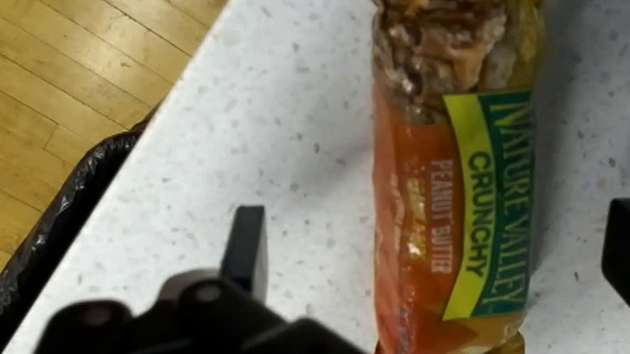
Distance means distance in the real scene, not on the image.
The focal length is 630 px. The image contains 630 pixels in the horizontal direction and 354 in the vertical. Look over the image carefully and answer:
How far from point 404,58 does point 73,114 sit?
1.03m

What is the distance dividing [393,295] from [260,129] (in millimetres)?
60

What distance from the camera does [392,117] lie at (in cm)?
15.1

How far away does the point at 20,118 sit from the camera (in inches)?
42.34

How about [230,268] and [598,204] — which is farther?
[598,204]

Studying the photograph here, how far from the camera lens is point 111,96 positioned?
106.2 cm

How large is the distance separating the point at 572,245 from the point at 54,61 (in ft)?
3.29

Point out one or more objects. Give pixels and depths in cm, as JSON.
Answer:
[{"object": "black-lined bin", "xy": [35, 258], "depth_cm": 60.3}, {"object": "white counter", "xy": [295, 112], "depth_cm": 17.5}]

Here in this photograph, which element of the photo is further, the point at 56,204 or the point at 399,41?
the point at 56,204

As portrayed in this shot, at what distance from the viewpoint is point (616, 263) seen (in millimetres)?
156

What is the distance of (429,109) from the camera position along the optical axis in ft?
0.48

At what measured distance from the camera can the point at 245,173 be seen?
18.2 cm

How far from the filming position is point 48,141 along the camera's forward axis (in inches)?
43.08

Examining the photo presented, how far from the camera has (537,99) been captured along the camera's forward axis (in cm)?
17.4

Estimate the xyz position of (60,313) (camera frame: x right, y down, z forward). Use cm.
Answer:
(-4.3, 2.3, 10.6)

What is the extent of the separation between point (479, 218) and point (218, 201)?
0.07m

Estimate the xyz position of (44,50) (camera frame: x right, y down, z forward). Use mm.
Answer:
(-441, -207, 1025)
